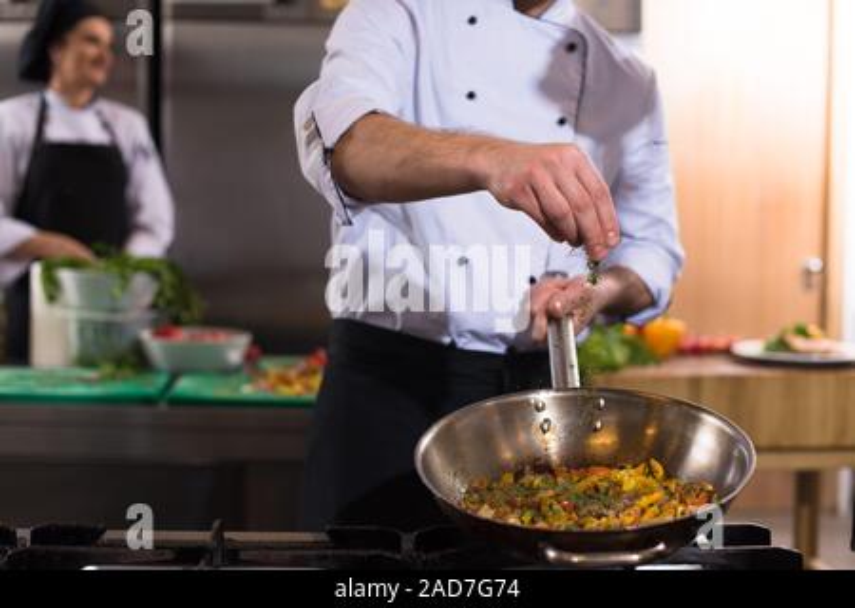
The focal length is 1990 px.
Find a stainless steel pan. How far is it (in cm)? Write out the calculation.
Position in the image: (580, 447)
Edges: (417, 455), (755, 462)
Size in pixels = √((755 − 417)² + (462 − 455)²) = 338 px
Actual size ≈ 38.3 cm
Distance = focal length × actual size / size in pixels = 1990 × 38.3 / 338 = 225.5 cm
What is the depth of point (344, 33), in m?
2.509
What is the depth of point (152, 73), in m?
3.851
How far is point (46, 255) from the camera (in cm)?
342.7
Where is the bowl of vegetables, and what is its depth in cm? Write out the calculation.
Position in the image: (196, 348)
Edges: (143, 348), (247, 350)
Size in pixels = √((247 − 143)² + (350 − 348)²) = 104 px
Actual size ≈ 18.4 cm
Distance = focal length × actual size / size in pixels = 1990 × 18.4 / 104 = 352.1 cm
